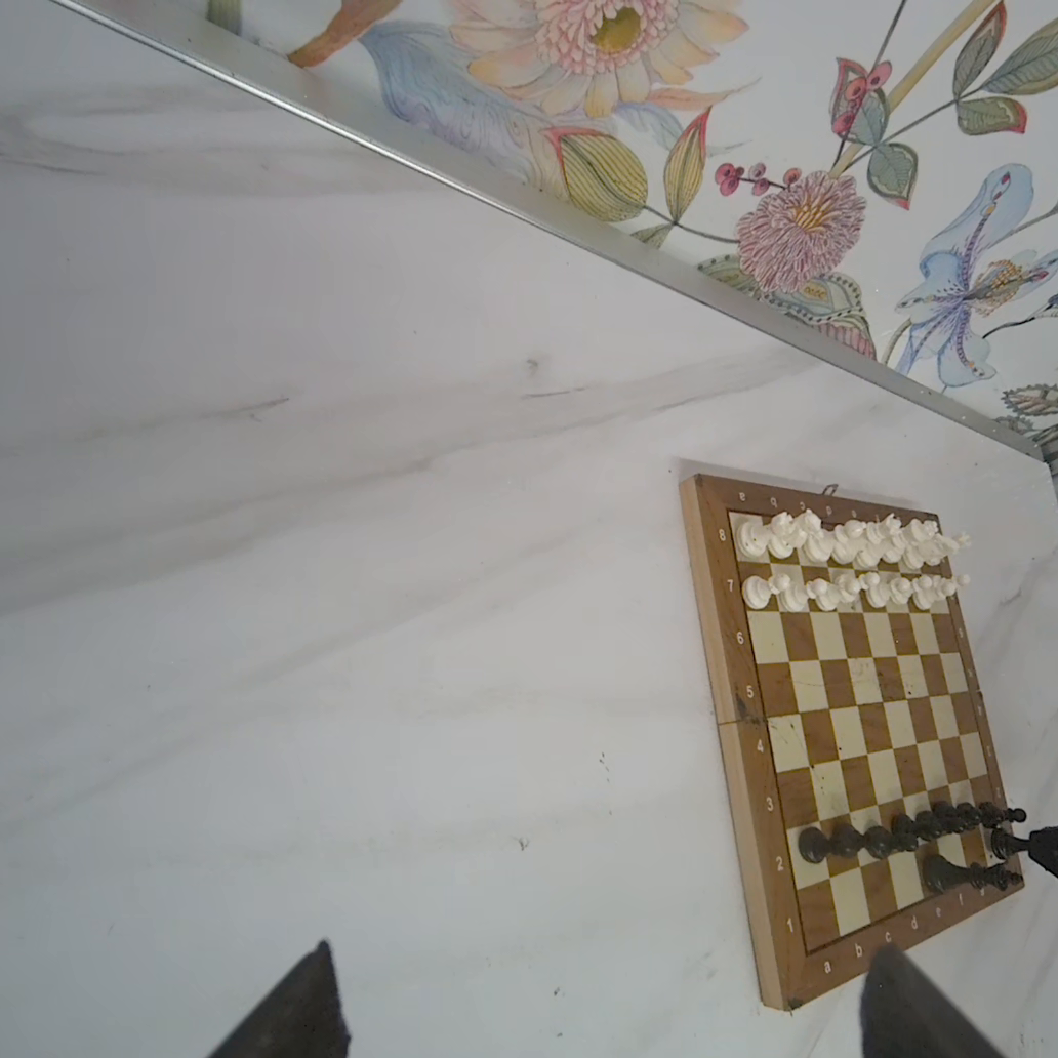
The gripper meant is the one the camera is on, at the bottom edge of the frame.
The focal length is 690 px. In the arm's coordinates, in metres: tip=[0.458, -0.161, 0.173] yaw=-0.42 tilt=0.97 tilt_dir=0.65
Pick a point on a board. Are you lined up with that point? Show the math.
Board: at (844, 694)
Going straight down, the gripper lands at: (303, 922)
Gap right in the image ~ 0.267 m
Gap up in the image ~ 0.097 m
Image right, in the arm's axes = (cos(yaw), sin(yaw)) = (cos(-0.42), sin(-0.42)) = (0.913, -0.408)
Image up, in the arm's axes = (-sin(yaw), cos(yaw)) = (0.408, 0.913)
Move = gap right * image right + gap up * image up = 0.267 * (0.913, -0.408) + 0.097 * (0.408, 0.913) = (0.283, -0.020) m
Target = tip + move = (0.458, -0.161) + (0.283, -0.020) = (0.741, -0.181) m
Distance to move = sqrt(0.283**2 + (-0.020)**2) = 0.284 m
Lined up (within 0.02 m)? 0.284 >= 0.02, so no
